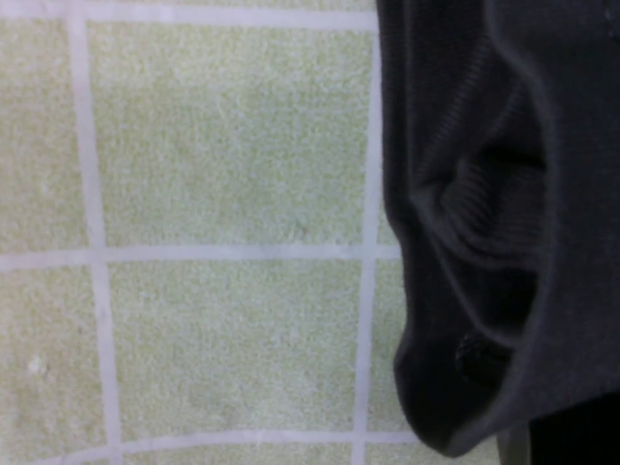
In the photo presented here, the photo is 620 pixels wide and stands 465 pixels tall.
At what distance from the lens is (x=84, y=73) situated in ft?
0.304

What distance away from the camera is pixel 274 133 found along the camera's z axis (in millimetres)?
98

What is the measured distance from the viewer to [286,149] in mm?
99

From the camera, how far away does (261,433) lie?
0.116m

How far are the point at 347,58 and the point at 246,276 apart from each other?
4.2 cm

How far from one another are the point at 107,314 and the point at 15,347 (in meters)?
0.017

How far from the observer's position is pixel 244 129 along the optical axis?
0.319 feet

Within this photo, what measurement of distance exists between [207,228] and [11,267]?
0.033 metres

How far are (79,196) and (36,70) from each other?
0.067ft

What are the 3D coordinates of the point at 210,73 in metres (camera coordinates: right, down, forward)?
(-0.016, -0.025, 0.094)

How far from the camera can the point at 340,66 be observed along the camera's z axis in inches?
3.75

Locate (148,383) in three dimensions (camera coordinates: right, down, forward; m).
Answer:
(-0.030, 0.028, 0.110)

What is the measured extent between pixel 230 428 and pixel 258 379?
12mm

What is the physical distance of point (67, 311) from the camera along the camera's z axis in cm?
10.4

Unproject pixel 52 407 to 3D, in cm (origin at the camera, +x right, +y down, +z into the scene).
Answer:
(-4.7, 3.2, 10.9)

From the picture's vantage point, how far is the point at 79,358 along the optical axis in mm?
107

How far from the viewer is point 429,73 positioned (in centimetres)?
9.1

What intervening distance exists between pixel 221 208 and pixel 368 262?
28 millimetres
